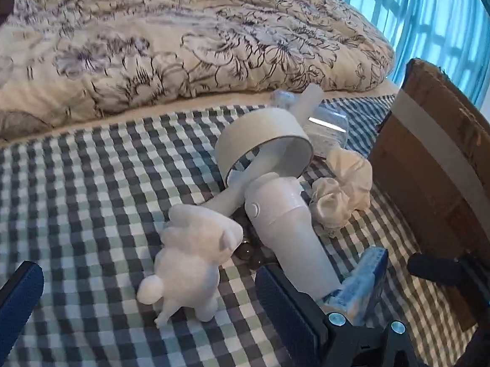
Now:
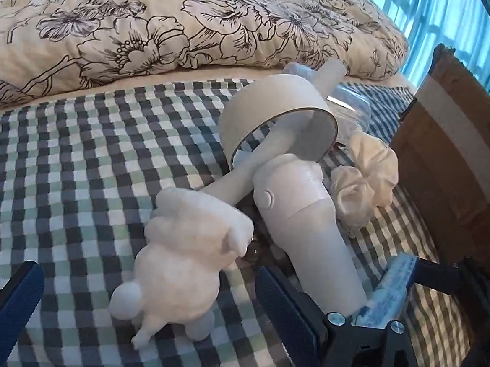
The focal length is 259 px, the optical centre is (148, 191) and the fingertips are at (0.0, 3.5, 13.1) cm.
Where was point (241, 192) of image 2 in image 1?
[235, 205]
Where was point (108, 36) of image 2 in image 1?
[118, 73]
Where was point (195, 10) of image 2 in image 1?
[193, 45]
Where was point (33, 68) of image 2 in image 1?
[53, 102]
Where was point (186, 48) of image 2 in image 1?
[185, 80]
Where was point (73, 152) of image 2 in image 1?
[95, 176]
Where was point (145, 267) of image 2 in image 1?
[163, 265]
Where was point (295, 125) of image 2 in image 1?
[278, 149]
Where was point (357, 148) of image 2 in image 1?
[334, 161]
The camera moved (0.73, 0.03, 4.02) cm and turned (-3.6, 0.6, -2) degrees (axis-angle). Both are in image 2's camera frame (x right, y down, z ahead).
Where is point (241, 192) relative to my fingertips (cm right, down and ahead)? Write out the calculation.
Same point in image 1: (235, 205)
Lens distortion: small
With the camera's turn undone = (235, 205) rotated by (3.6, -0.6, 2) degrees = (232, 192)
Parallax in x = 232 - 241 = -9 px, too small to triangulate
Depth by eye ≈ 15.0 cm
Right of the camera ≈ 5.7 cm
Down from the camera ≈ 0.1 cm
Offset = (right, down, depth) - fingertips = (5.7, 0.1, 15.0) - (0.0, 3.5, 13.1) = (5.7, -3.4, 1.9) cm
Is that point where the fingertips would close? no
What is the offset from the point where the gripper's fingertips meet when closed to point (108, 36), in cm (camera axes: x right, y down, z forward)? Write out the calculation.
Same point in image 1: (118, 73)
Lens distortion: too large to triangulate
Depth by eye ≈ 21.0 cm
Right of the camera ≈ -3.7 cm
Down from the camera ≈ -14.5 cm
Offset = (right, down, depth) - fingertips = (-3.7, -14.5, 21.0) - (0.0, 3.5, 13.1) = (-3.7, -18.0, 7.9) cm
Is that point where the fingertips would close? no
